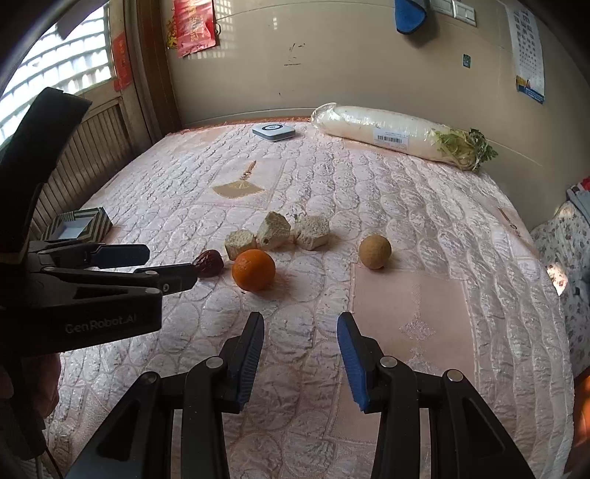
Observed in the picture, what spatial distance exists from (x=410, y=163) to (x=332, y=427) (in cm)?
36.2

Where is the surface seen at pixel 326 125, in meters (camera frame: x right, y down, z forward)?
(0.055, -0.249, 0.358)

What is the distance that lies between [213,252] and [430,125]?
36.5 cm

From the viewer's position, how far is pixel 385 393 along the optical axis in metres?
0.064

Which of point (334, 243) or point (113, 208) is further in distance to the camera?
point (113, 208)

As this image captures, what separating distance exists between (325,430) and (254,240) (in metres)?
0.158

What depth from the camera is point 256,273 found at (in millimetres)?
156

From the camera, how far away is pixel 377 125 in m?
0.306

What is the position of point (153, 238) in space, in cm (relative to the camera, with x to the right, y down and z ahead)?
(-16.6, -2.8, 22.6)

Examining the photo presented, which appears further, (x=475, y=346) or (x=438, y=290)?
(x=438, y=290)

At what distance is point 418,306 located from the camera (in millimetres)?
153

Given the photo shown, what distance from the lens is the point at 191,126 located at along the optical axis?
704 millimetres

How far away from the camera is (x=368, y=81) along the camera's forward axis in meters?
0.506

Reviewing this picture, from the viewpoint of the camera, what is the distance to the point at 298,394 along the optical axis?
121mm

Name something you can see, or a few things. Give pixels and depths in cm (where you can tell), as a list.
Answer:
- wrapped white radish (398, 133): 29.6 cm
- brown round fruit (374, 251): 16.7 cm
- red date (210, 263): 17.8 cm
- striped box (79, 223)

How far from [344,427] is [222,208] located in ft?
0.802

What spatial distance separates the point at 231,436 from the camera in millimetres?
104

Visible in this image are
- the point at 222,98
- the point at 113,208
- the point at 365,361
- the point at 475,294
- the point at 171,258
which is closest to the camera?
the point at 365,361
